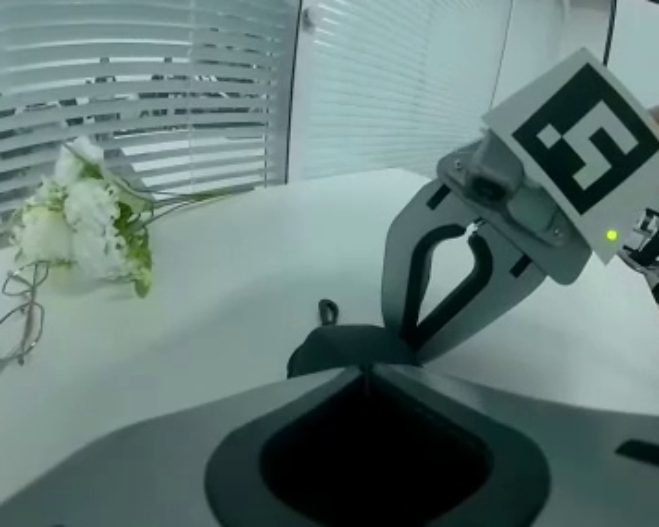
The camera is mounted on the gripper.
<question>Which of these is closer to the viewer: pixel (x=487, y=171) or pixel (x=308, y=41)?</question>
<answer>Pixel (x=487, y=171).</answer>
<question>Depth to pixel (x=443, y=215), please.</question>
<answer>5.8 in.</answer>
<question>Compute the depth of pixel (x=184, y=335) in camera coordinates.</question>
<answer>7.0 in.</answer>
